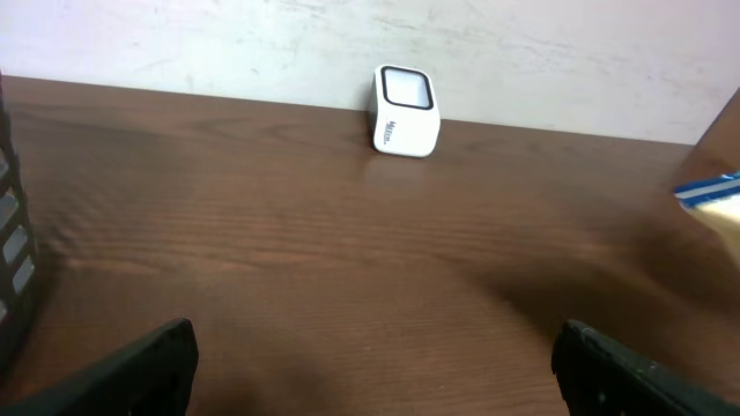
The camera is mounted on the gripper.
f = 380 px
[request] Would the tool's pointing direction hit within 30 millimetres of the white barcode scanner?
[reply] nope
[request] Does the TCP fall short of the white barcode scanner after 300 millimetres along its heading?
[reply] yep
